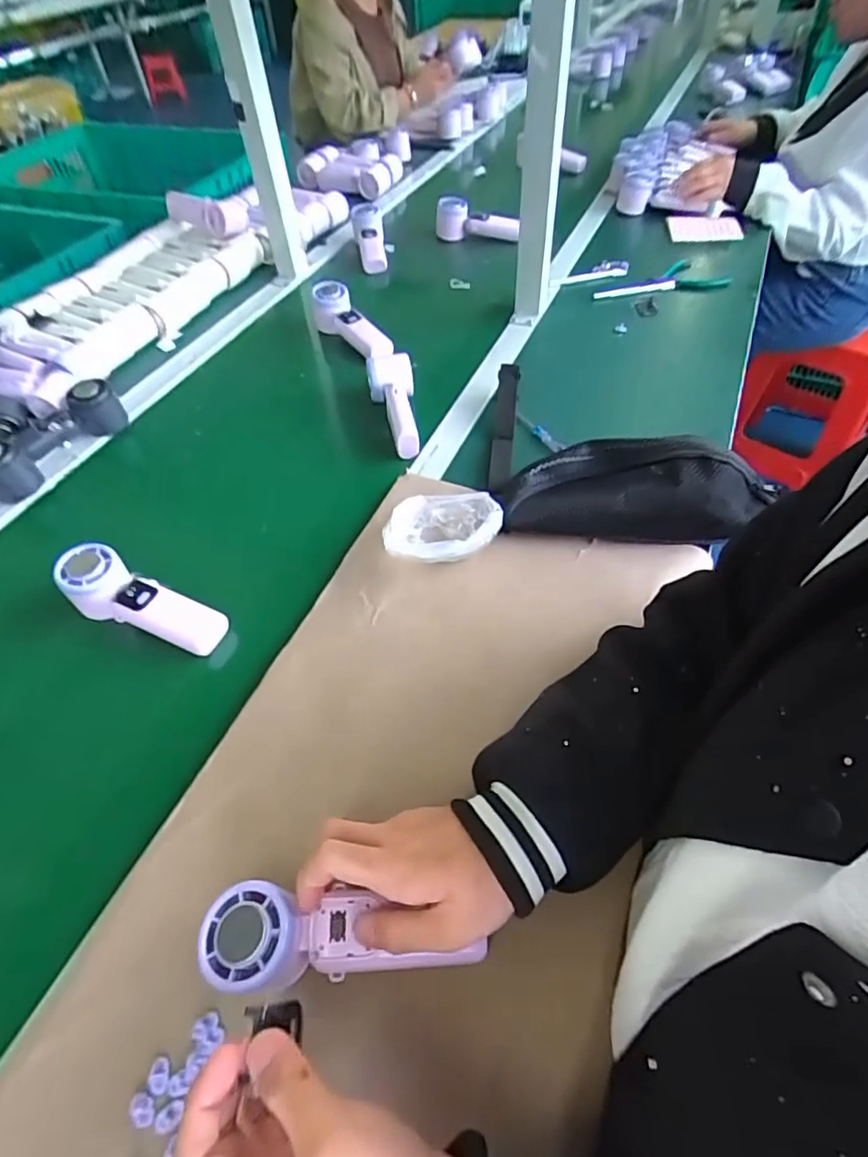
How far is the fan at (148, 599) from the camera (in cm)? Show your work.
Edge pixels: (59, 557), (214, 650)
Physical size ~ 17.4 cm
Size in the image = sqrt((214 - 59)**2 + (650 - 557)**2) = 181 px
Focal length ~ 570 px
Depth = focal length * physical size / size in the image = 570 * 17.4 / 181 = 54.8 cm
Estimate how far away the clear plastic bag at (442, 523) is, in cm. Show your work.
Edge pixels: (382, 530), (502, 523)
Physical size ~ 12.0 cm
Size in the image = sqrt((502 - 382)**2 + (530 - 523)**2) = 120 px
Depth = focal length * physical size / size in the image = 570 * 12.0 / 120 = 57.0 cm
